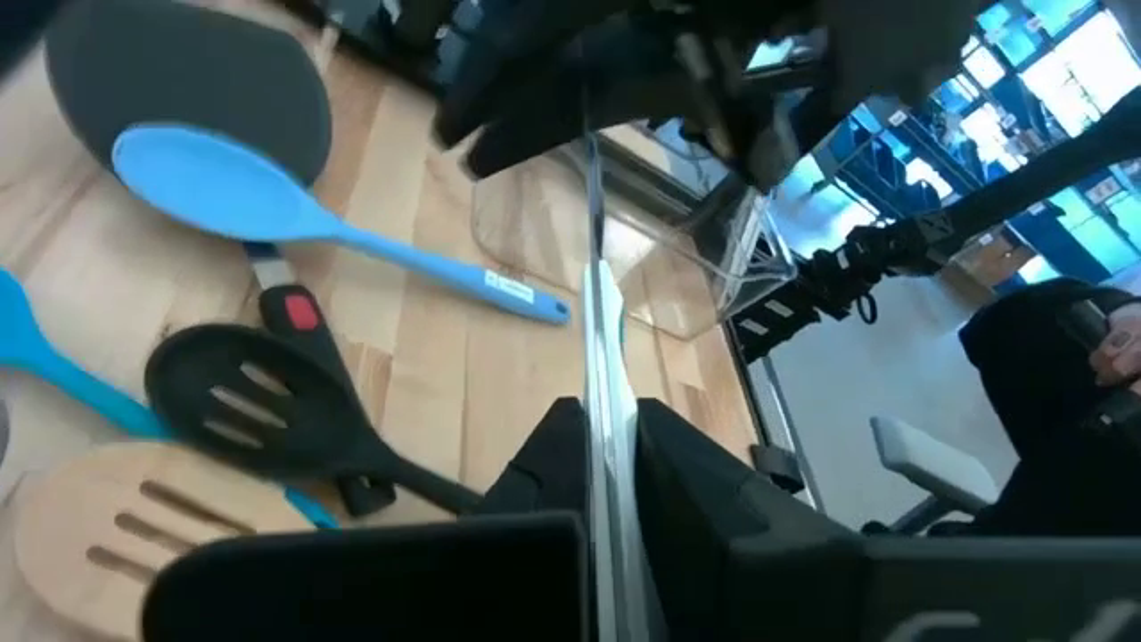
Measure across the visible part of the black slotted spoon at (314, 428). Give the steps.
True size ≈ 4.6 cm
Opposite edges: (292, 479), (337, 378)
Size in the image = √((337 − 292)² + (479 − 378)²) = 111 px
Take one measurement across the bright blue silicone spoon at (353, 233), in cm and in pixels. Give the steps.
True size ≈ 27.2 cm
Opposite edges: (115, 148), (567, 310)
Size in the image = √((567 − 115)² + (310 − 148)²) = 480 px
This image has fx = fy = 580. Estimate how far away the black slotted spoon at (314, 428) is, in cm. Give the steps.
Depth = focal length × true size / size in the image = 580 × 4.6 / 111 = 24.0 cm
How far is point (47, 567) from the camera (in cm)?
17.9
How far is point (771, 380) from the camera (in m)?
2.427
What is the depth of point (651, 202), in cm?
61.5
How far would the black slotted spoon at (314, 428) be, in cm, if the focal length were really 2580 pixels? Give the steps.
Depth = focal length × true size / size in the image = 2580 × 4.6 / 111 = 106.9 cm
